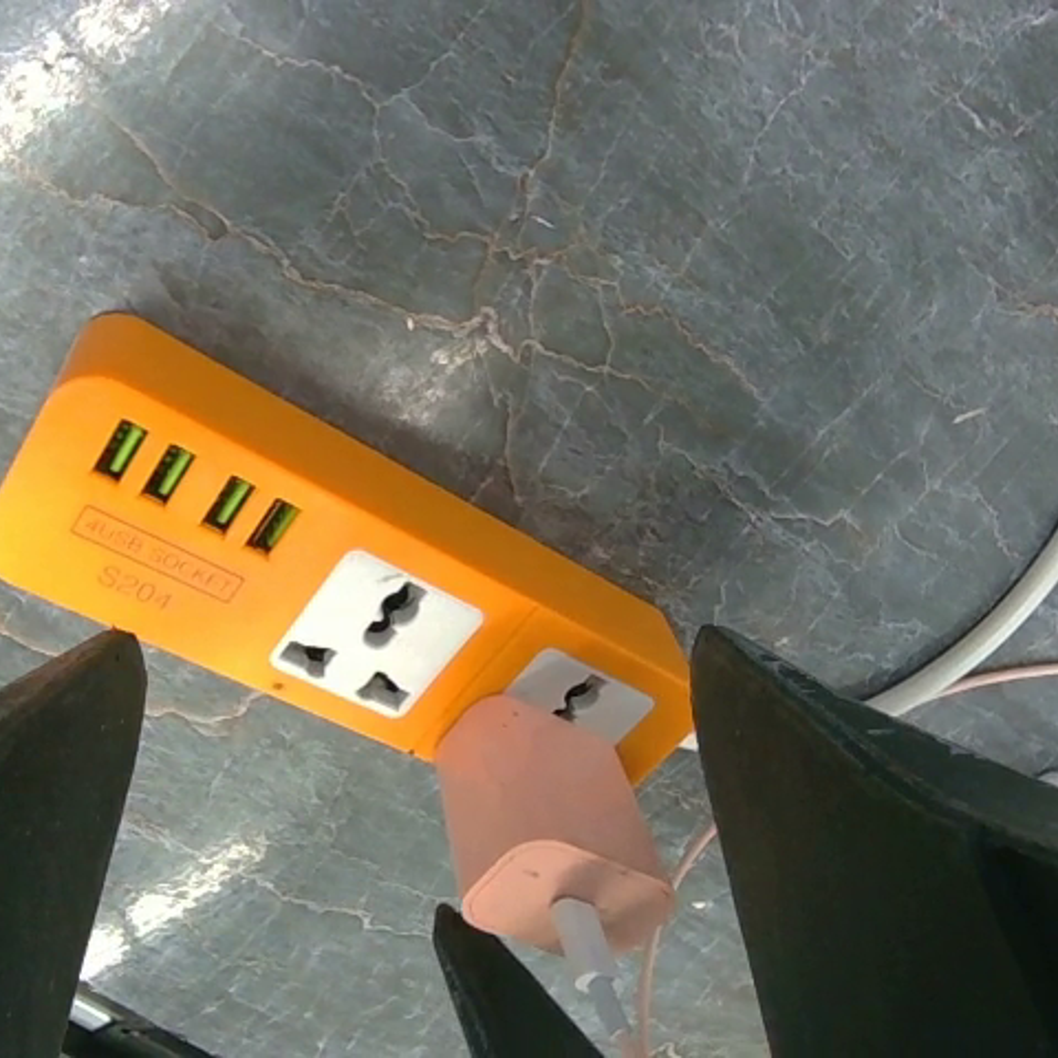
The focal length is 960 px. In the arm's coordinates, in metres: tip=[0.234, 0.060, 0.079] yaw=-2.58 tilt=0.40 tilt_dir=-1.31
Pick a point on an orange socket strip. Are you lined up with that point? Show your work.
Orange socket strip: pixel (192, 505)
Going straight down, the gripper lands at: (387, 527)
Gap right in the picture ≈ -0.036 m
Gap up in the picture ≈ 0.007 m
Picture right, in the arm's axes = (cos(yaw), sin(yaw)) = (cos(-2.58), sin(-2.58)) = (-0.846, -0.533)
Picture up, in the arm's axes = (-sin(yaw), cos(yaw)) = (0.533, -0.846)
Move = gap right * picture right + gap up * picture up = -0.036 * (-0.846, -0.533) + 0.007 * (0.533, -0.846) = (0.034, 0.013) m
Goal = tip + move = (0.234, 0.060) + (0.034, 0.013) = (0.268, 0.073) m
Distance to move = sqrt(0.034^2 + 0.013^2) = 0.036 m
Lined up (within 0.02 m)? 0.036 >= 0.02, so no
